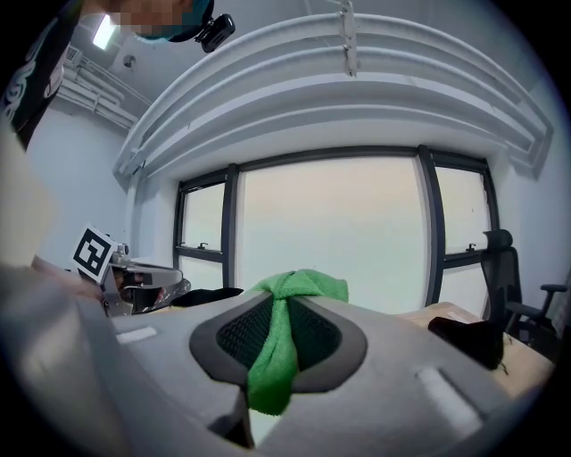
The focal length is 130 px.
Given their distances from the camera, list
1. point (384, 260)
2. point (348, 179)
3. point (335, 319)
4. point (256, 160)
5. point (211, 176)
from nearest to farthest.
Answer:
1. point (335, 319)
2. point (384, 260)
3. point (348, 179)
4. point (256, 160)
5. point (211, 176)

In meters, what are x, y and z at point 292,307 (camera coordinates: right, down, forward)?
(0.007, 0.063, 0.095)

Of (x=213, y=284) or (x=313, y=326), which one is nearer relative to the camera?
(x=313, y=326)

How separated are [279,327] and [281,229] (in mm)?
965

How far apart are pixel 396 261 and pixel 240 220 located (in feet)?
4.23

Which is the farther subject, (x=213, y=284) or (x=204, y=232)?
(x=204, y=232)

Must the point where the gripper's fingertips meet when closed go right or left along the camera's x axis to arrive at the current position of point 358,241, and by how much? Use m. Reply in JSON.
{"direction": "right", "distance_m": 0.527}

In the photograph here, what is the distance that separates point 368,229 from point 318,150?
69.1 cm

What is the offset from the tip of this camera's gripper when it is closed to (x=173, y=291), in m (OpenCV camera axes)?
(-0.688, 0.365, 0.560)

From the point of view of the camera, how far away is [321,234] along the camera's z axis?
95.1 cm

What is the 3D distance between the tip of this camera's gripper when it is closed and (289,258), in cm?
93.6

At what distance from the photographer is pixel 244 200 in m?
1.20

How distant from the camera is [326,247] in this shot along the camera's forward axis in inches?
36.70

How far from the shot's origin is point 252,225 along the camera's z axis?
1.15m

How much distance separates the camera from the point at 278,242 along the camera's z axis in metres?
1.06

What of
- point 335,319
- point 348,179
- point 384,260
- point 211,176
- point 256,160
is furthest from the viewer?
point 211,176

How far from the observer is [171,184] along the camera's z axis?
53.33 inches

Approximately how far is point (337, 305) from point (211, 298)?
25.57 inches

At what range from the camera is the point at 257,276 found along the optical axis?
3.628 feet

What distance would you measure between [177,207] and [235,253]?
105.1 centimetres

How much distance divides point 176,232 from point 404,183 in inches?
91.96

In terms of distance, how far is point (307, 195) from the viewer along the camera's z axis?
100.5cm

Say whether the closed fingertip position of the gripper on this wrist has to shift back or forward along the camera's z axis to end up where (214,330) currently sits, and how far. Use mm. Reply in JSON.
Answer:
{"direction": "back", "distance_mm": 59}

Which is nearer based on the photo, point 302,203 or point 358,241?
point 358,241

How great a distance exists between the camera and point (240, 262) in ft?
3.86

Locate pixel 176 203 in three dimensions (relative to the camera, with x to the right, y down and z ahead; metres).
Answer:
(-1.344, -0.273, 1.428)

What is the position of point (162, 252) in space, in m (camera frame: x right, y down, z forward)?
(-1.400, 0.309, 1.249)
